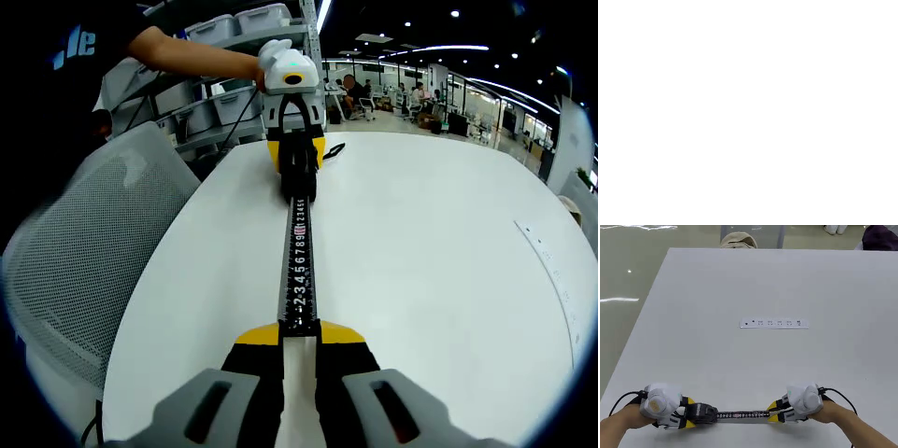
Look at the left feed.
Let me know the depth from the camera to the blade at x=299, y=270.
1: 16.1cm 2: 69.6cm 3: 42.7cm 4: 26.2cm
1
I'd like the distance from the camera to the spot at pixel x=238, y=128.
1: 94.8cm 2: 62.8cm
1
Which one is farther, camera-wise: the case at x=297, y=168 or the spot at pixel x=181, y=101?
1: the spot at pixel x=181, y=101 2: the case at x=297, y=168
1
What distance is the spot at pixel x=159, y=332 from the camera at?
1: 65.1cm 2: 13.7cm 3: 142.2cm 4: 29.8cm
2
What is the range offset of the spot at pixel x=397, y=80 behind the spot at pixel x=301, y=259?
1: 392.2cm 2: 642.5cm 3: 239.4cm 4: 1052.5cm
1
